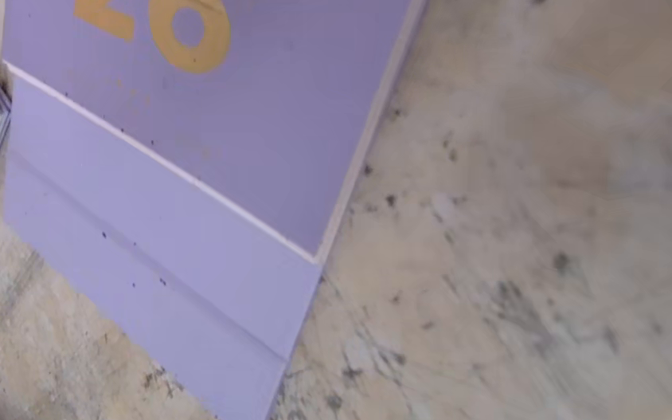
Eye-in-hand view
Question: What's the spatial distance between pixel (x=305, y=179) and pixel (x=8, y=22) (meters)? Answer in a sentence.
Answer: Pixel (x=305, y=179) and pixel (x=8, y=22) sit about 0.137 meters from each other.

Question: I'd like the distance from the camera to pixel (x=623, y=68). I need it in meters. Answer in a sentence.
Answer: The range from the camera to pixel (x=623, y=68) is 0.127 meters.

Question: Pixel (x=25, y=123) — depth (meters)? Answer in a sentence.
Answer: From the lens, pixel (x=25, y=123) is about 0.202 meters away.

Question: camera to pixel (x=240, y=121) distance pls
I need it in meters. Answer in a sentence.
Answer: By my estimate, pixel (x=240, y=121) is 0.149 meters from the camera.

Question: Quick one: depth of pixel (x=8, y=22) (meters)? Answer in a sentence.
Answer: The z-distance from the camera to pixel (x=8, y=22) is 0.180 meters.

